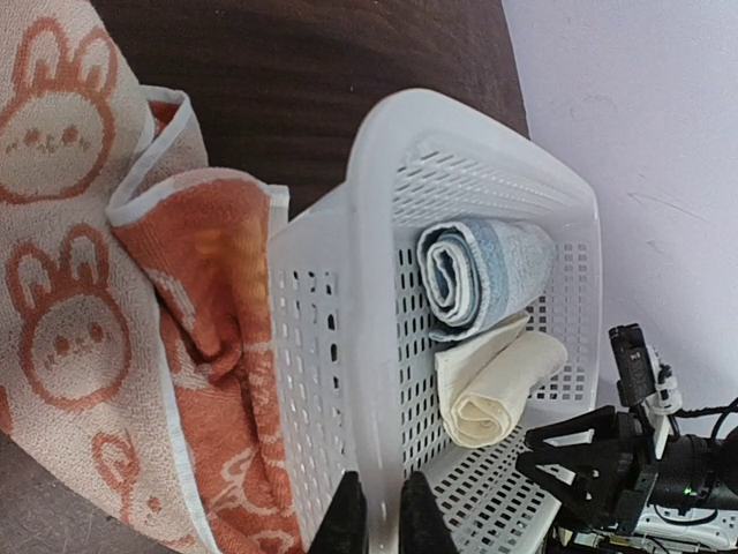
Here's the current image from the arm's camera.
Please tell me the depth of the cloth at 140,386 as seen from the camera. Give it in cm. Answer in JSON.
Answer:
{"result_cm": 12.1}
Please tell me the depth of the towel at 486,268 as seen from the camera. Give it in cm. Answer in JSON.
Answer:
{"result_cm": 24.2}
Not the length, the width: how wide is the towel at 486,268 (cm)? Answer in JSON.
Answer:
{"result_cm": 7.3}
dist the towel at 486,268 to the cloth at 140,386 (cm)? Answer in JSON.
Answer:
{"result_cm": 20.4}
